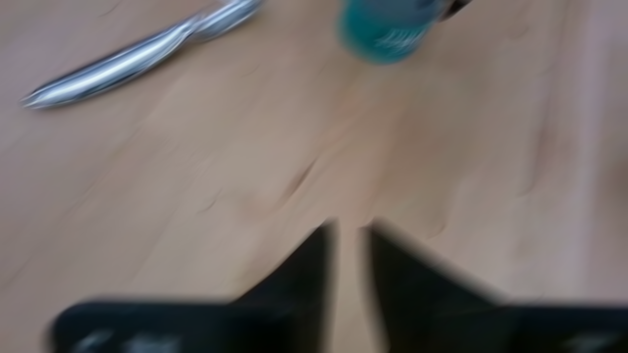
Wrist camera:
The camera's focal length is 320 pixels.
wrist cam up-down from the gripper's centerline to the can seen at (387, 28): Up by 7.8 cm
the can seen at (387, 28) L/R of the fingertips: Right
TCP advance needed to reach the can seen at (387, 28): 13.2 cm
